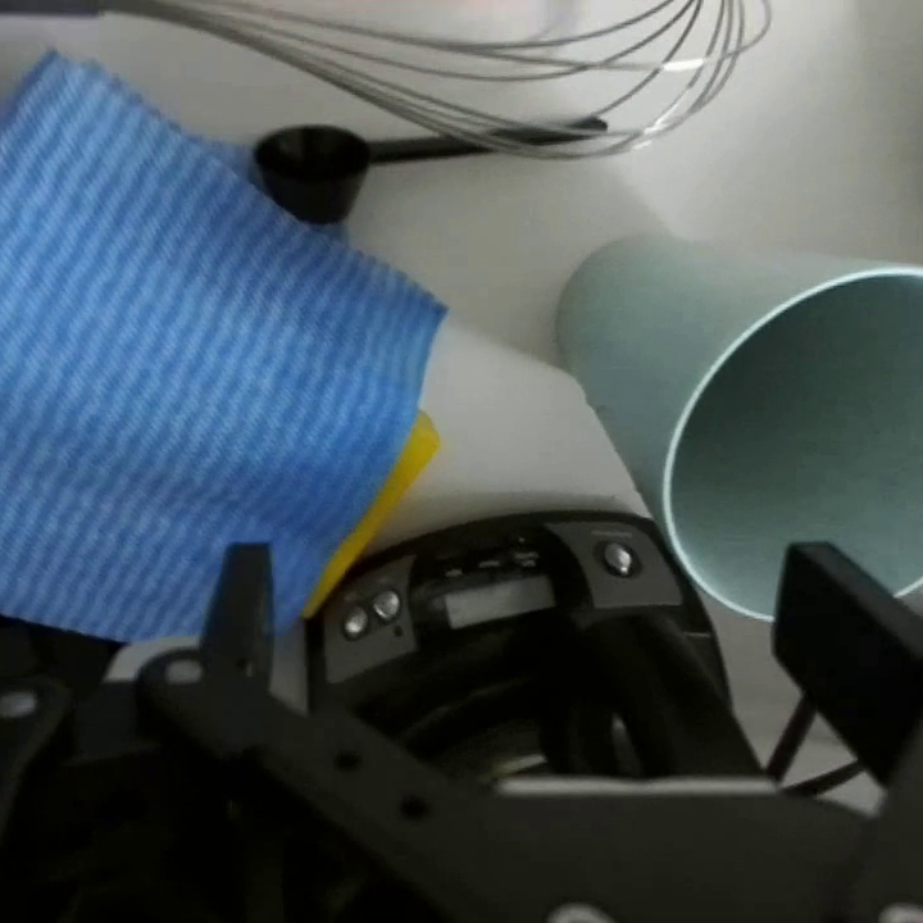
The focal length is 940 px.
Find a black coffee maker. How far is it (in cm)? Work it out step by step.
Position in the image: (512, 615)
Endpoints: (308, 653), (715, 640)
Apparent span = sqrt((715 - 308)**2 + (653 - 640)**2) = 407 px
Real span ~ 14.9 cm
Depth = focal length * real span / apparent span = 940 * 14.9 / 407 = 34.4 cm
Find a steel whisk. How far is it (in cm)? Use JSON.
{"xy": [524, 77], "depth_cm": 29.2}
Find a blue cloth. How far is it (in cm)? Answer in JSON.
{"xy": [153, 359], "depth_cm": 28.4}
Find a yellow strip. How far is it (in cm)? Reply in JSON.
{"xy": [374, 513], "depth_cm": 32.7}
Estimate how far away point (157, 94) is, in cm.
28.1
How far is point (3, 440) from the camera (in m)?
0.278
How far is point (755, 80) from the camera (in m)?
0.304
